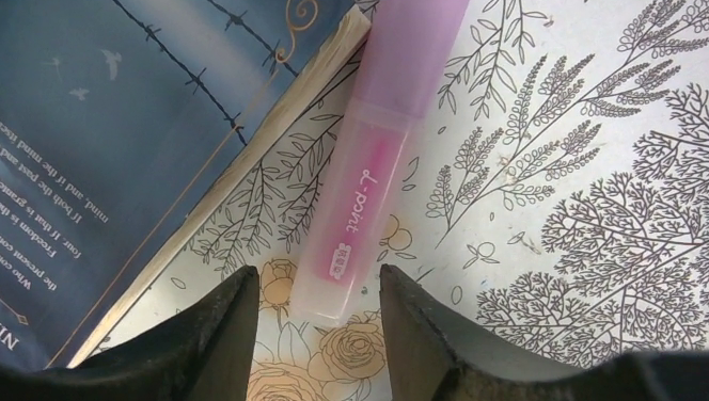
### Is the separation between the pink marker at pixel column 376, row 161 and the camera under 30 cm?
Yes.

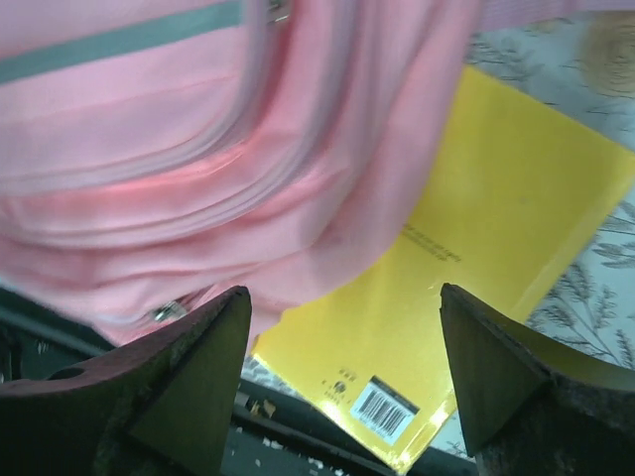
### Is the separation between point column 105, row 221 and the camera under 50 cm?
Yes.

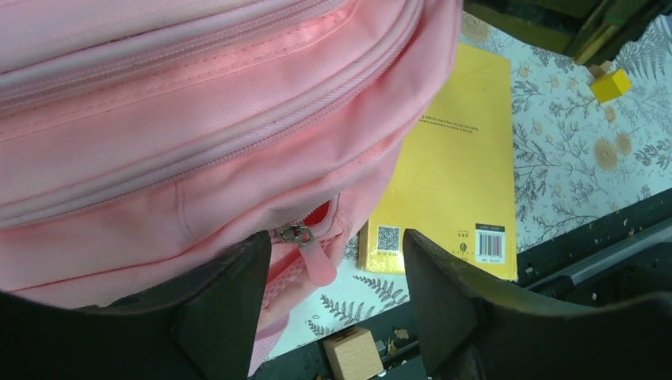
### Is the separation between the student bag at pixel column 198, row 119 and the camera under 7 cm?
No.

